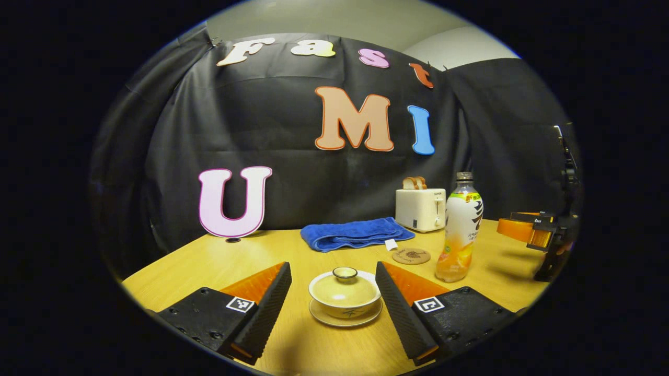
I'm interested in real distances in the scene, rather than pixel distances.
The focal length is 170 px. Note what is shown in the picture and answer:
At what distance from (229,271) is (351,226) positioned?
398 millimetres

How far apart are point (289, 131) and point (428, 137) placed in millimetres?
669

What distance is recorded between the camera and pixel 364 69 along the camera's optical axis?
610 mm

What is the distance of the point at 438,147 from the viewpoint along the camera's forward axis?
74.8 centimetres

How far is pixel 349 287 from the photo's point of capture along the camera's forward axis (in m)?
0.148

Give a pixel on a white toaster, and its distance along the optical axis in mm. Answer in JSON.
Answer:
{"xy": [420, 209], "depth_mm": 507}

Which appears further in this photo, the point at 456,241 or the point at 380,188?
the point at 380,188

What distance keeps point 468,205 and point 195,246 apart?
26.19 inches

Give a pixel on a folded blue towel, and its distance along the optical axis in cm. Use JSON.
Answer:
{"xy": [353, 234], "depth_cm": 46.6}

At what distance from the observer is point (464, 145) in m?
0.790

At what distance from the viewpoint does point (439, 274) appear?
205 mm

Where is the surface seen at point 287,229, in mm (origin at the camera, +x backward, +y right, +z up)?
(-618, -177, -167)

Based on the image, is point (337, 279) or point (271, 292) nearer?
point (271, 292)

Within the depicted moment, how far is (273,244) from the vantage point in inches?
17.78

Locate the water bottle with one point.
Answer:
[460,230]

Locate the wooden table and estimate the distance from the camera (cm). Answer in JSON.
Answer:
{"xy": [219, 261], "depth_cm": 29.9}

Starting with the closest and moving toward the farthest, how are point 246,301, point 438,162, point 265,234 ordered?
point 246,301, point 265,234, point 438,162

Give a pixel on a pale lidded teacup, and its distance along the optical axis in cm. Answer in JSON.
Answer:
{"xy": [345, 293], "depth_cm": 14.0}

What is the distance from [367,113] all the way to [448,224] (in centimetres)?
59.9

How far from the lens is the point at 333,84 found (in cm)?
59.0

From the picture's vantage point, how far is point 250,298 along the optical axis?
7.3 cm

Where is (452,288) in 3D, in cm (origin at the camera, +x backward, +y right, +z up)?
(-16.9, 19.0, -17.4)

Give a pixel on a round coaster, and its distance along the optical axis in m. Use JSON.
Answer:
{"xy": [411, 256], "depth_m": 0.323}
